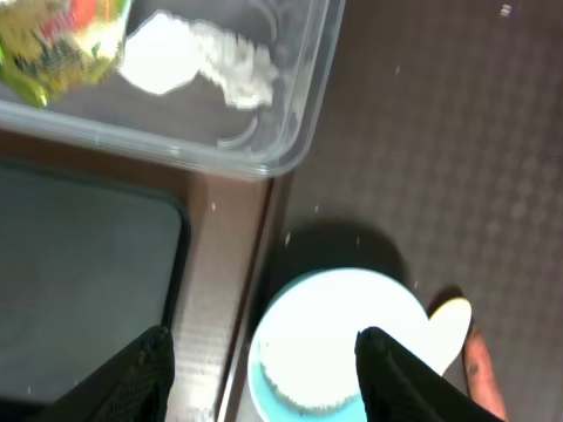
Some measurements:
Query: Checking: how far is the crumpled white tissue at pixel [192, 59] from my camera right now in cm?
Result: Depth: 22.7 centimeters.
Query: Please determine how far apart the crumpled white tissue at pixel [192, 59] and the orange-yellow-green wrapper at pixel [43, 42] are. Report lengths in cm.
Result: Just about 7.9 centimeters.
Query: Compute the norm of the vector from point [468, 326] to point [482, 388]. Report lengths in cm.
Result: Around 4.6 centimeters, point to point.
